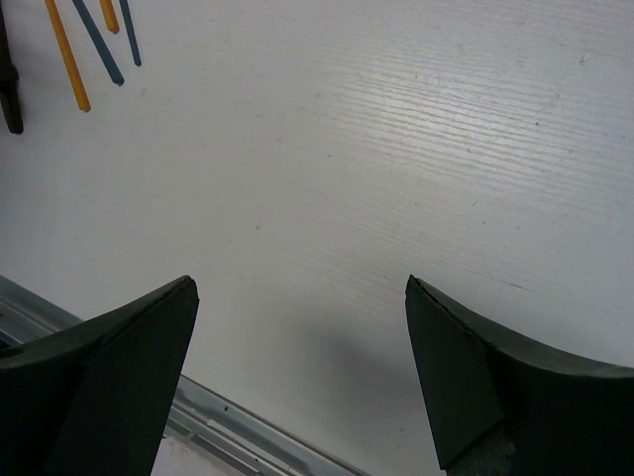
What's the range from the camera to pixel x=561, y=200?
21.6 cm or so.
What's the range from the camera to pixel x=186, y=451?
30.9 cm or so.
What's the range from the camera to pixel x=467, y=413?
9.1 cm or so.
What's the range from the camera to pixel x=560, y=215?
21.6 cm or so.
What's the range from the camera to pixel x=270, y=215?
27.5 cm or so.
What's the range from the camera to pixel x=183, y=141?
29.5 cm or so.
